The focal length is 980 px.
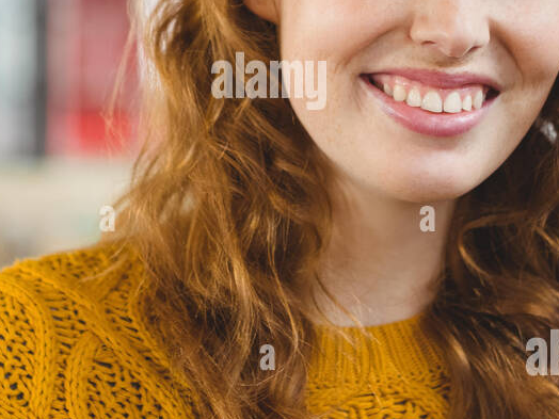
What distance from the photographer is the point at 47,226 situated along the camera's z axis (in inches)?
143

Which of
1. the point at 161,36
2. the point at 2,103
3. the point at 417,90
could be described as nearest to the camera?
the point at 417,90

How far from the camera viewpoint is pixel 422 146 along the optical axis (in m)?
0.95

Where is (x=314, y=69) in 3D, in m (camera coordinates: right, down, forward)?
(0.03, -0.14, 0.96)

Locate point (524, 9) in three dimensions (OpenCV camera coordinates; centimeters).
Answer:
(24, -20, 94)

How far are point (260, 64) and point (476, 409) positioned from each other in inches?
17.2

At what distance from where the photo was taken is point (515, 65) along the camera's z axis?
0.97m

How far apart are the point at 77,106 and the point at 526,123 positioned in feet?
10.2

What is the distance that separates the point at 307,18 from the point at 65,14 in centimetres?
309

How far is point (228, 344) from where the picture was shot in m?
1.02

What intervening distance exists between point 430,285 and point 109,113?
412mm

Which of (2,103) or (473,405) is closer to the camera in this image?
(473,405)

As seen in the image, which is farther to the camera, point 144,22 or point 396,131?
point 144,22

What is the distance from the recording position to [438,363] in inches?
42.8

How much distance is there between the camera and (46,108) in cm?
392

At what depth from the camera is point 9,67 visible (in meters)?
3.92

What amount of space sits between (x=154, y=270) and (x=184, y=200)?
91 mm

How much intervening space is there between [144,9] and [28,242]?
2428 mm

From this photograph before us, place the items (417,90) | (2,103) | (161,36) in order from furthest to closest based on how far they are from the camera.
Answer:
1. (2,103)
2. (161,36)
3. (417,90)

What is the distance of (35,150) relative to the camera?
3924mm

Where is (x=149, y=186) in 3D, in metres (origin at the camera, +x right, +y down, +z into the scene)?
(-0.15, -0.03, 1.10)

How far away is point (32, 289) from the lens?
1012mm
